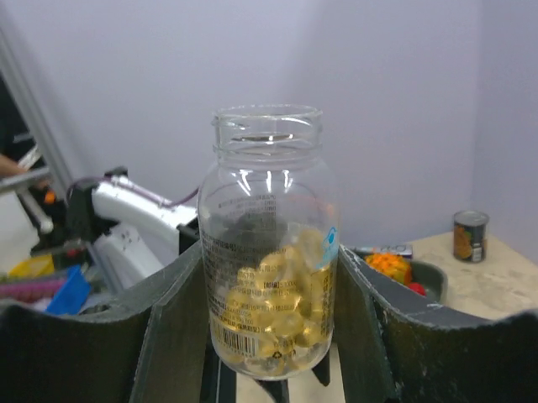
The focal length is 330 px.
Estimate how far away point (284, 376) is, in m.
0.120
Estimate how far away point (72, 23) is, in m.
0.658
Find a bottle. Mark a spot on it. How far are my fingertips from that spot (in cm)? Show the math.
Where the fingertips would meet: pixel (272, 246), depth ≈ 14.9 cm
Bottle: pixel (269, 285), depth ≈ 10.5 cm
Forward = object depth − fingertip depth = 10.5 − 14.9 = -4.4 cm
Right of the fingertips ≈ -0.1 cm
Down from the fingertips ≈ 0.7 cm
Total distance = √(forward² + right² + down²) = √((-4.4)² + (-0.1)² + 0.7²) = 4.5 cm
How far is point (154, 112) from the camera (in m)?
0.750
